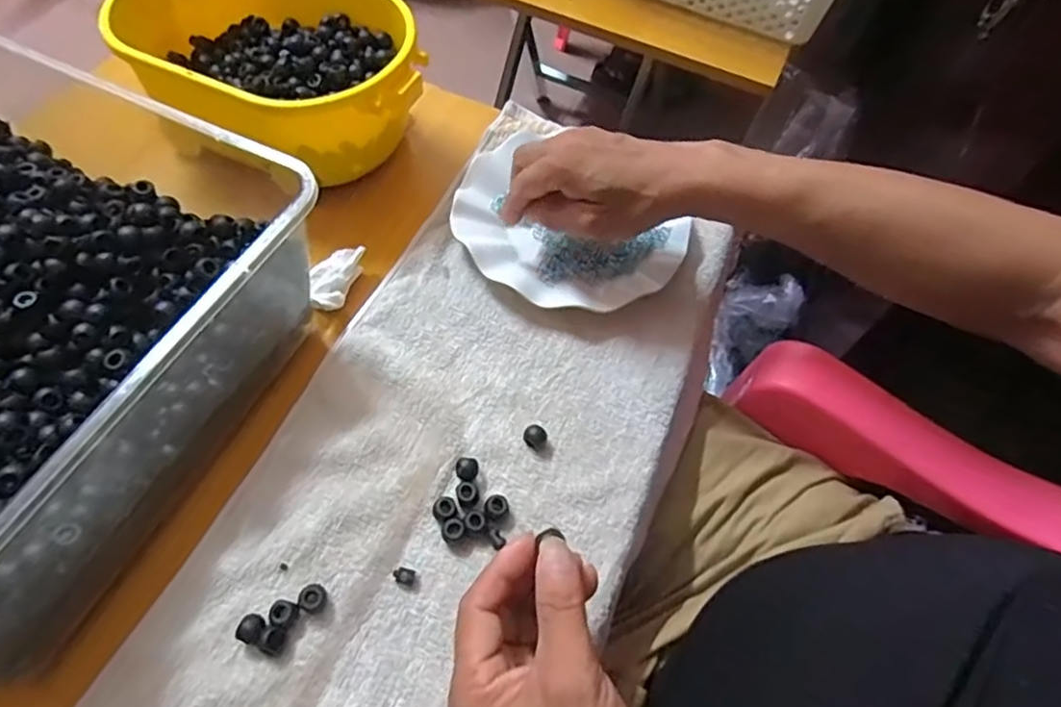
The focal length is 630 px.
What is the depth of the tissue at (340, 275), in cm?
45.9
